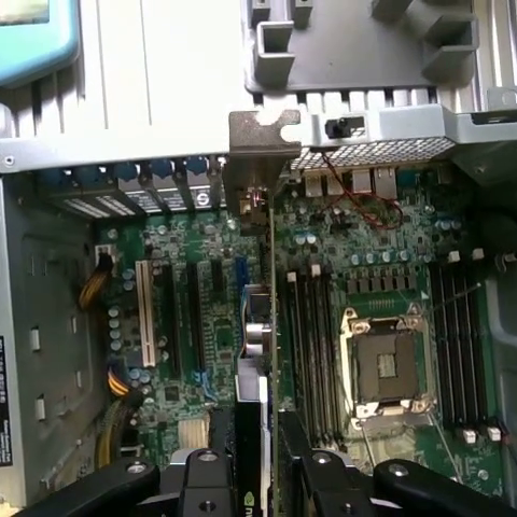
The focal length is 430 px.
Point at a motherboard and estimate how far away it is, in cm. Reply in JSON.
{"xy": [386, 376], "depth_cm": 35.6}
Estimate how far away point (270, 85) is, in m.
0.379
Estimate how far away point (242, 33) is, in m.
0.382
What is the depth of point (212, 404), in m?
0.353
